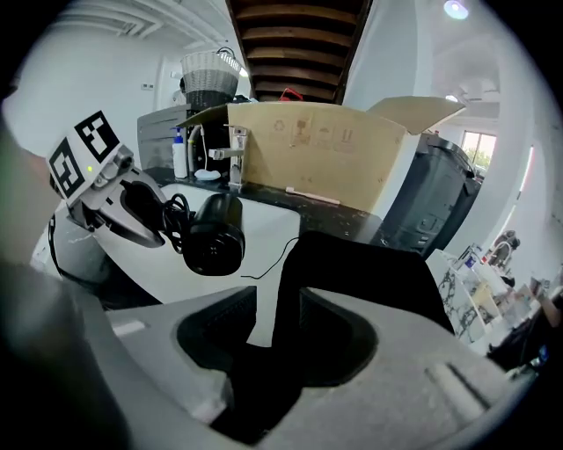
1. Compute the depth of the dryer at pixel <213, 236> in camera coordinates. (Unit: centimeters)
11.6 cm
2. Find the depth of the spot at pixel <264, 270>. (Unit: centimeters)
29.3 cm
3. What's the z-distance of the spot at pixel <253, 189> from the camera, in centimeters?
39.3 cm
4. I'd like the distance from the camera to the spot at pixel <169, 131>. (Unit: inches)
19.3 in
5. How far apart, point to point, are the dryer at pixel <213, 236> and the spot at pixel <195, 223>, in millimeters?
26 mm
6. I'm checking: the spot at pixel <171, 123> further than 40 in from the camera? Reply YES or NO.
NO
